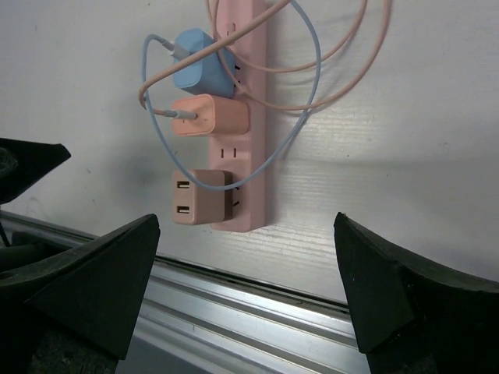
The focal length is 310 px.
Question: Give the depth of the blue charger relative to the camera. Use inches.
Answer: It's about 8.4 inches away.

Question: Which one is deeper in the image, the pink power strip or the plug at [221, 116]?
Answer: The pink power strip, I'd say.

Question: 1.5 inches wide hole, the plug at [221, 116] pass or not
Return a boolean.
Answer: True

